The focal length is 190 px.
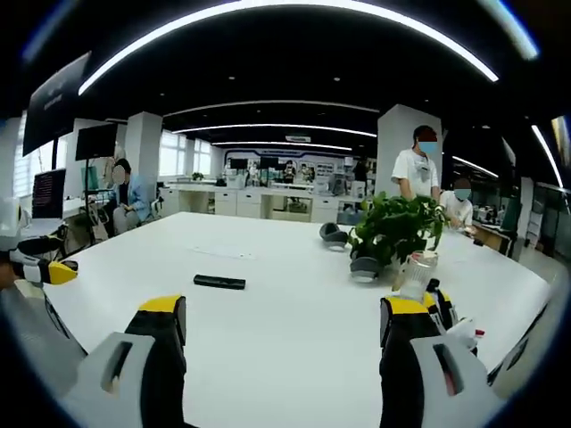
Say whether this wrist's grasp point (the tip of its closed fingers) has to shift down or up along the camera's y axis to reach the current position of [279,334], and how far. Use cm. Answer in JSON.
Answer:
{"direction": "down", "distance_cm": 18.2}

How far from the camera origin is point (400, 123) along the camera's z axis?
2.066m

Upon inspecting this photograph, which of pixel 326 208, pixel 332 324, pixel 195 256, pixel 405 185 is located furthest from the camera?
pixel 326 208

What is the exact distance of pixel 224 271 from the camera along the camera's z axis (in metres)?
0.550

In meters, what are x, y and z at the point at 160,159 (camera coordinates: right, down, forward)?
(-3.082, -1.381, 3.813)

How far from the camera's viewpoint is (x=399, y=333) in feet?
0.211

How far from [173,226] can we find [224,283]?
2.175 feet

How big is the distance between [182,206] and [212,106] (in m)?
2.096

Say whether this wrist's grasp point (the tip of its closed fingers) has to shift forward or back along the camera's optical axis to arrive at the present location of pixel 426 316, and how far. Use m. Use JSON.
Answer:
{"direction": "back", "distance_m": 0.059}

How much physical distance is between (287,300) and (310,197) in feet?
7.950

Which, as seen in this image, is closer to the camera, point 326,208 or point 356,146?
point 326,208

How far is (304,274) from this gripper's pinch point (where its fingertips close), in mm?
465

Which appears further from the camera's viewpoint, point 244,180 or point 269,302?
point 244,180

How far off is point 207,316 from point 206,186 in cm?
305.6

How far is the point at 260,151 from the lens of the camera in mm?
4706

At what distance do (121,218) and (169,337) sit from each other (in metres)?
2.302

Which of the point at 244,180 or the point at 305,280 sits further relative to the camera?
the point at 244,180

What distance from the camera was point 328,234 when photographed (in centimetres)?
81.5

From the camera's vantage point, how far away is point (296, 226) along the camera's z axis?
1105 mm

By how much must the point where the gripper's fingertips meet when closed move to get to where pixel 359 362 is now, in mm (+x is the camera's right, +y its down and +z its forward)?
(122, 209, 112)

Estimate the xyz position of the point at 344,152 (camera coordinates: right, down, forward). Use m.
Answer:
(1.533, -1.564, 4.430)

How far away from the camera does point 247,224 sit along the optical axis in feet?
3.580

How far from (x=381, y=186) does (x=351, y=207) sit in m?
0.664

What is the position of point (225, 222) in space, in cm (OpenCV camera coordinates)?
(-35.3, 4.7, 109.5)

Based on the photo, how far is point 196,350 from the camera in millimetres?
245

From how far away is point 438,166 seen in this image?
1.948m

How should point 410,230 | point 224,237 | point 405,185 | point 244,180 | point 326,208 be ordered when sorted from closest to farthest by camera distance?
point 410,230, point 224,237, point 405,185, point 326,208, point 244,180
